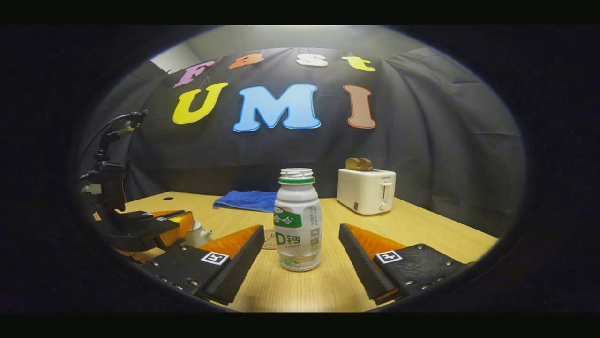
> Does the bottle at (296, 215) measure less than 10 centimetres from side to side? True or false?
True
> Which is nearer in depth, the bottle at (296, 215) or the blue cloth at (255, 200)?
The bottle
